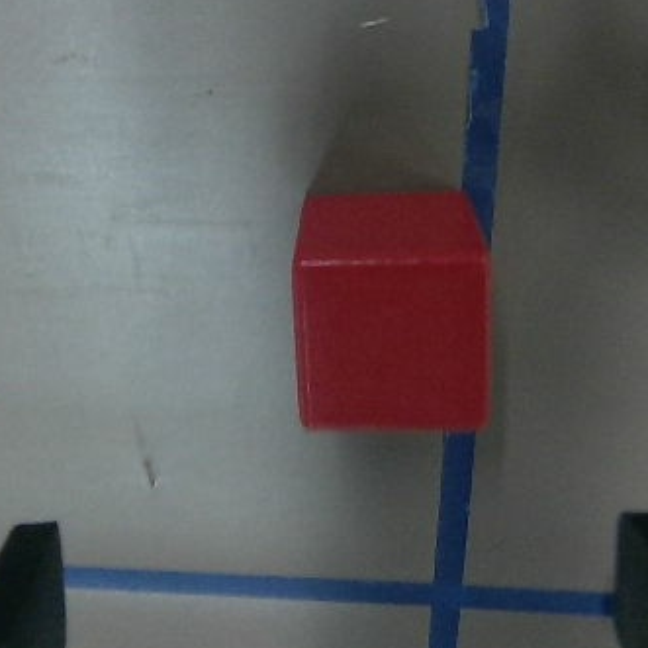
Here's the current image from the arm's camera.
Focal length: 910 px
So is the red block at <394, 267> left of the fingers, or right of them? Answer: Right for the red block at <394, 267>.
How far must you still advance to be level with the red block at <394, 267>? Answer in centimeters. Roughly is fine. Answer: 6 centimeters or so.
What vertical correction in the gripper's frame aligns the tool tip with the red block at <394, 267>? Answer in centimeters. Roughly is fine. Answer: It's 4 centimeters up in the gripper's frame.
